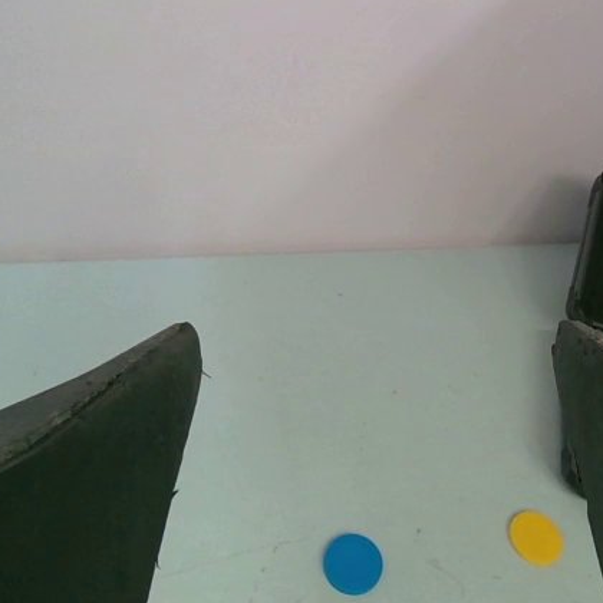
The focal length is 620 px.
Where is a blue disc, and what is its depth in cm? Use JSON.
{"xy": [351, 554], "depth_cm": 52.3}
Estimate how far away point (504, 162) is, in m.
0.840
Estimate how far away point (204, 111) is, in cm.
67.3
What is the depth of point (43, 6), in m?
0.566
